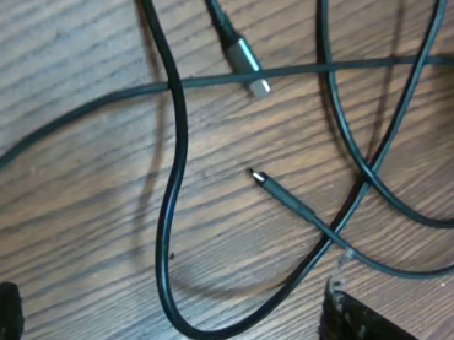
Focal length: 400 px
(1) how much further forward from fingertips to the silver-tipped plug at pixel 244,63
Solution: Estimated 12.6 centimeters.
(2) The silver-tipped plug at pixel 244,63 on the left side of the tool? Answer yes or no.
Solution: no
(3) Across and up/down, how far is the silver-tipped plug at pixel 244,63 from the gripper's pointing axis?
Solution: It's 3.4 centimeters right and 3.2 centimeters up.
